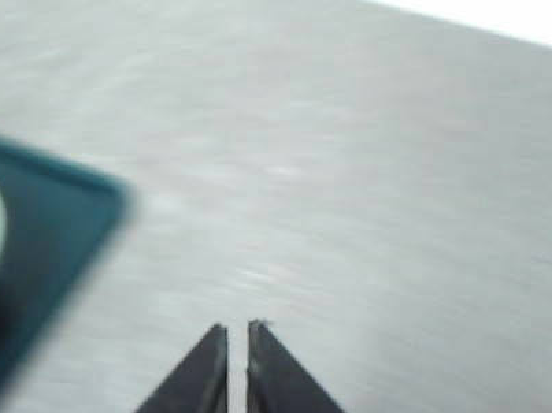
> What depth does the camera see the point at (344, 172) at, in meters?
0.452 m
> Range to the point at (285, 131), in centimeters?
47.3 cm
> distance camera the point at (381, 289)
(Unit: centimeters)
38.8 cm
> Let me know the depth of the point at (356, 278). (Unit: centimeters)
38.9 cm
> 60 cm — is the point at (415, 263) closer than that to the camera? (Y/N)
Y
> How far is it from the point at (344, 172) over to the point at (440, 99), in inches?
5.5 in
